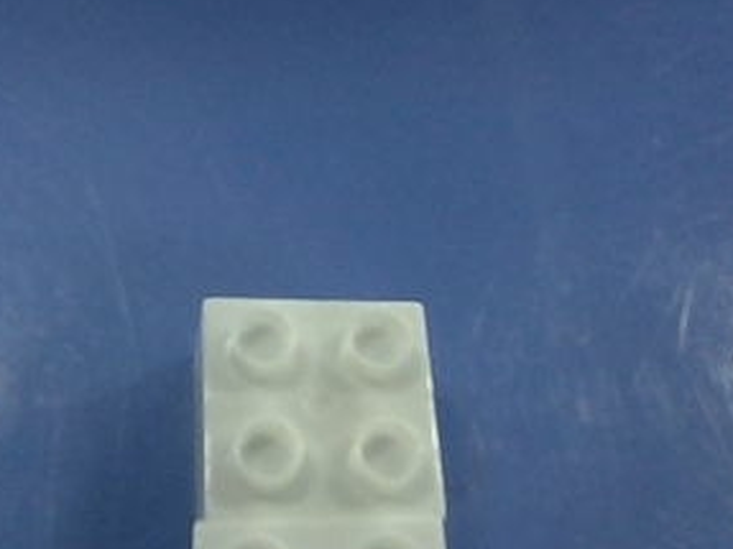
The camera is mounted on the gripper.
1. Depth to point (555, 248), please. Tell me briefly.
Estimated at 207 mm.
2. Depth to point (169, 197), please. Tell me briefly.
Estimated at 197 mm.
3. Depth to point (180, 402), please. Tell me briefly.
Estimated at 180 mm.
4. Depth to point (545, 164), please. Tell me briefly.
Estimated at 215 mm.
